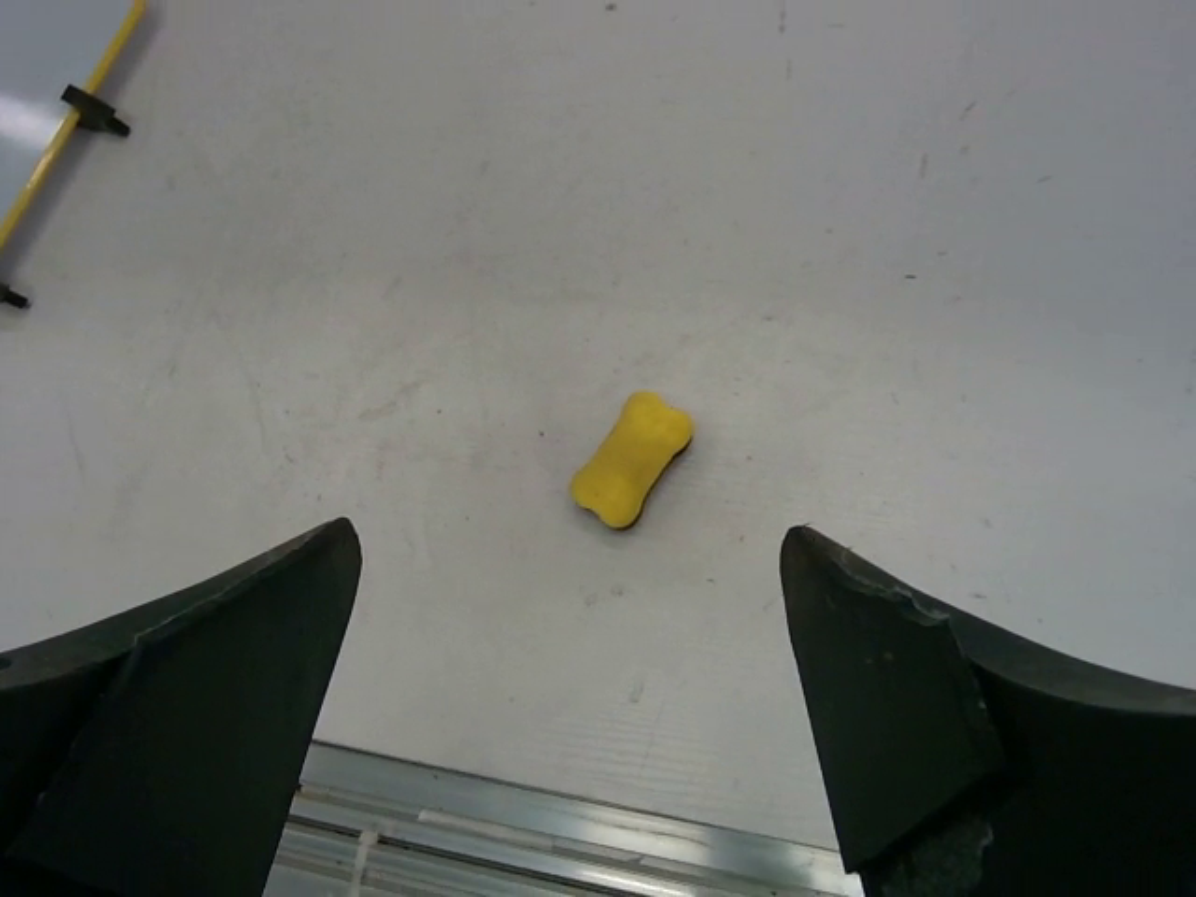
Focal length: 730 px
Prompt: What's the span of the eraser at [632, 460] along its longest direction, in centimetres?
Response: 7.1 centimetres.

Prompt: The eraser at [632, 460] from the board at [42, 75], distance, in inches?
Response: 19.6 inches.

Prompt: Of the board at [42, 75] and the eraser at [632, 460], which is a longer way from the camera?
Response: The board.

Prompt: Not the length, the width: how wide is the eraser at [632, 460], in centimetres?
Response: 3.5 centimetres.

